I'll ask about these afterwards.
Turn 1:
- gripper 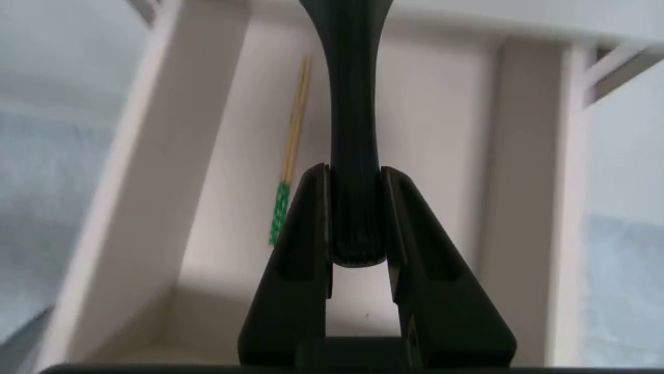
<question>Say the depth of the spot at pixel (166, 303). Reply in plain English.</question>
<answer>The camera is 36.2 centimetres from the spot at pixel (166, 303).</answer>
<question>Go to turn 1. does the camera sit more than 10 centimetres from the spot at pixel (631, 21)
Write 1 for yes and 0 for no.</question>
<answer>1</answer>
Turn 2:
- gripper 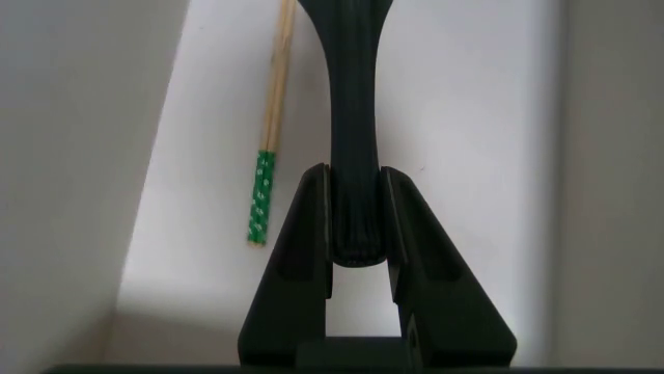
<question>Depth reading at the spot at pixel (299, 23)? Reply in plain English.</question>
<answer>Approximately 29.6 centimetres.</answer>
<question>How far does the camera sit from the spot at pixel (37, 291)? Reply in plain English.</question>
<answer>The camera is 19.7 centimetres from the spot at pixel (37, 291).</answer>
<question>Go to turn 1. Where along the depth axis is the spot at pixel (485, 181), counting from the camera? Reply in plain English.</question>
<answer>39.6 centimetres, roughly.</answer>
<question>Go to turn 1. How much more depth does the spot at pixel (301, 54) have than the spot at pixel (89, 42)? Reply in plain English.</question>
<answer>I'd say 9.7 centimetres.</answer>
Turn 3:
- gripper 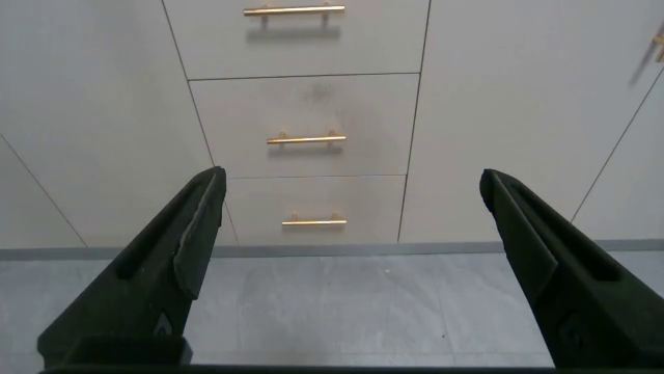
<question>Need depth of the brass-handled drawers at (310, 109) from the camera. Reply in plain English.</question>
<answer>It's 65.7 centimetres away.</answer>
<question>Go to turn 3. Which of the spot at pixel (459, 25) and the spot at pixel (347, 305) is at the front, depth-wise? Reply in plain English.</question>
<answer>Pretty sure it's the spot at pixel (459, 25).</answer>
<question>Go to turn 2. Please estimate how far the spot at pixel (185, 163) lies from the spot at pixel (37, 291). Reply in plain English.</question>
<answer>Best guess: 12.9 centimetres.</answer>
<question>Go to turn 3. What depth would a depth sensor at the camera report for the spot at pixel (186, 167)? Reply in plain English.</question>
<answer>Depth: 74.6 centimetres.</answer>
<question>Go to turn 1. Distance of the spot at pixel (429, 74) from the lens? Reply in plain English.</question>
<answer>The spot at pixel (429, 74) sits about 42.7 centimetres away.</answer>
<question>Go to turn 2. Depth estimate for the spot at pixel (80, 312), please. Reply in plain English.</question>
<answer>I'd estimate 23.1 centimetres.</answer>
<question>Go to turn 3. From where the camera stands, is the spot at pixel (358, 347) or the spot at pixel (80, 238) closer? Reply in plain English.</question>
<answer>The spot at pixel (358, 347) is closest.</answer>
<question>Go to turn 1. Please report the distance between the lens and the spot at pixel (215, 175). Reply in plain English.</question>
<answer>It's about 40.5 centimetres away.</answer>
